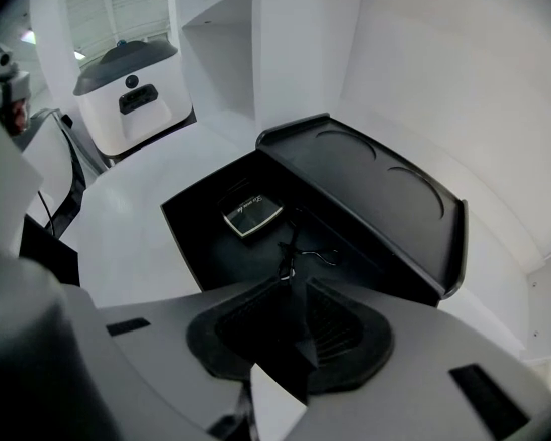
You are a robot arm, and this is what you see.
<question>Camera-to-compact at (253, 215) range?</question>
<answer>168 mm</answer>
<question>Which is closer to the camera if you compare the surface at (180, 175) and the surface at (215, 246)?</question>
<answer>The surface at (215, 246)</answer>
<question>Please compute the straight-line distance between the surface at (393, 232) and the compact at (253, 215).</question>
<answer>137 mm</answer>
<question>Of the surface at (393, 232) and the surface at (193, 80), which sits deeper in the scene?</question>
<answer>The surface at (193, 80)</answer>
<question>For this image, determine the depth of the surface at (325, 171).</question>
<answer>141 mm</answer>
